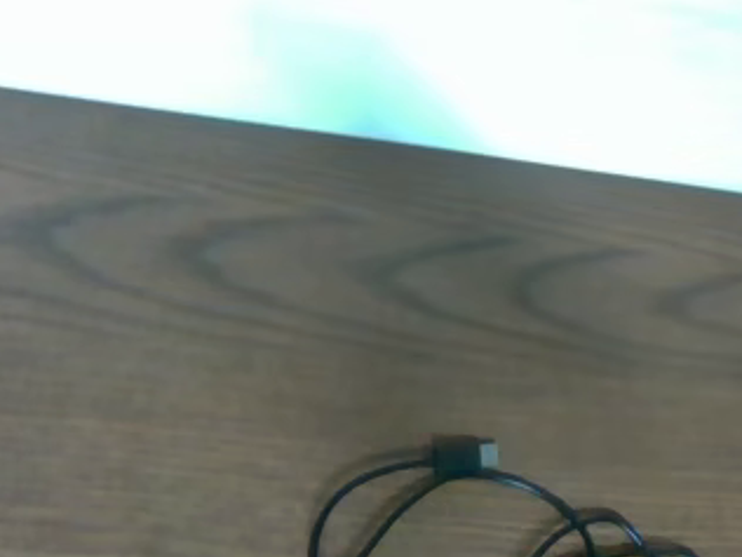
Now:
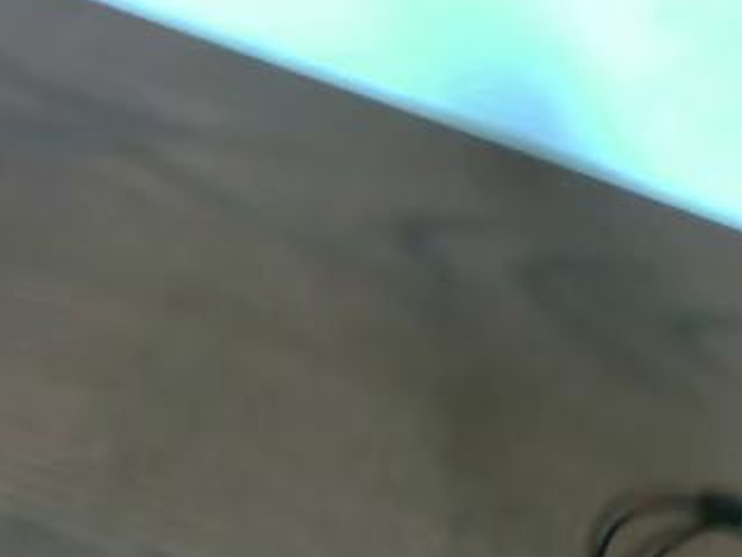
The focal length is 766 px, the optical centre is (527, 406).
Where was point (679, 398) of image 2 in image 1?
[389, 347]
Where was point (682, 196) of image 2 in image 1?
[354, 126]
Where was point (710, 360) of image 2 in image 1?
[418, 298]
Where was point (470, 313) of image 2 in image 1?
[124, 309]
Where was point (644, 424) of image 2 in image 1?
[353, 384]
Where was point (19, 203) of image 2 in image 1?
out of view
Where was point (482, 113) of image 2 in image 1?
[91, 77]
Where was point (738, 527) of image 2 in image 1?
[479, 470]
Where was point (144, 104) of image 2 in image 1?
out of view
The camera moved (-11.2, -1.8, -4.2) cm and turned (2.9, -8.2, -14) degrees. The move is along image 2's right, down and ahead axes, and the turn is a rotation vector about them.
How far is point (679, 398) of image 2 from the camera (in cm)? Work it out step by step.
Match in image 1: (389, 347)
Lens distortion: small
Corrected for the turn = (389, 347) rotated by (-2.9, 8.2, 14) degrees = (513, 368)
Disparity in x = 513 − 679 = -166 px
Pixels from centre = 513 − 527 = -14 px
Depth = (focal length × move right − pixels from centre × move ahead) ÷ disparity = (766 × (-11.2) − (-14) × (-4.2)) ÷ (-166) = (-8579.2 − 58.8) ÷ (-166) = -8638 ÷ (-166) = 52.0 cm
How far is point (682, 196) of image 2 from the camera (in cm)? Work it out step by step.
Match in image 1: (354, 126)
Lens distortion: small
Corrected for the turn = (354, 126) rotated by (-2.9, 8.2, 14) degrees = (533, 154)
Disparity in x = 533 − 682 = -149 px
Pixels from centre = 533 − 527 = 6 px
Depth = (focal length × move right − pixels from centre × move ahead) ÷ disparity = (766 × (-11.2) − 6 × (-4.2)) ÷ (-149) = (-8579.2 − (-25.2)) ÷ (-149) = -8554 ÷ (-149) = 57.4 cm
